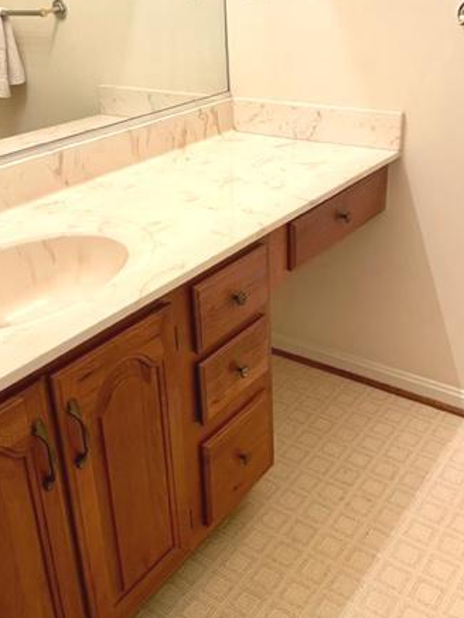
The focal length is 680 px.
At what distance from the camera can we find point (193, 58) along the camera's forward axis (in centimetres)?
199

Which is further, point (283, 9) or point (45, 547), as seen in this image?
point (283, 9)

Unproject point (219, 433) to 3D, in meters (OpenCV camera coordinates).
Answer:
(-0.03, 0.26, 1.45)

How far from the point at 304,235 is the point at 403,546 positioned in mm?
774

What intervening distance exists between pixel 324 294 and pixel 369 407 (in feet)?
1.26

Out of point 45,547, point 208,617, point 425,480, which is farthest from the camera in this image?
point 425,480

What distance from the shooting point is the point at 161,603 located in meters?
1.53

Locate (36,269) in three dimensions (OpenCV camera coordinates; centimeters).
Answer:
(-39, -8, 136)

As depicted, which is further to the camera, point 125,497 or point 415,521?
point 415,521

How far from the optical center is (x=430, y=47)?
1.68 m

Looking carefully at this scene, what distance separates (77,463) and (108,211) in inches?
23.9

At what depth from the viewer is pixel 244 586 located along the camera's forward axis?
156cm

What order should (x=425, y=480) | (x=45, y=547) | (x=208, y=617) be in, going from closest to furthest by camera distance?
1. (x=45, y=547)
2. (x=208, y=617)
3. (x=425, y=480)

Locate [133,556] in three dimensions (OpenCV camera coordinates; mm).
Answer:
(-184, 462, 1292)

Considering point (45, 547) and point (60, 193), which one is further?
point (60, 193)

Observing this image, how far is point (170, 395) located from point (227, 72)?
3.87 feet

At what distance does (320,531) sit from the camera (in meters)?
1.70

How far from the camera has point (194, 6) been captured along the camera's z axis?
1955 millimetres

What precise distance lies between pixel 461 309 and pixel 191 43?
1.10 meters

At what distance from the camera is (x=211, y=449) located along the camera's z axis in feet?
4.67

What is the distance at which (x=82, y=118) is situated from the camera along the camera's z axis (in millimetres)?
1696

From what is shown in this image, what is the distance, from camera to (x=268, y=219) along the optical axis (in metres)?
1.39

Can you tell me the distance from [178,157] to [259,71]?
15.2 inches
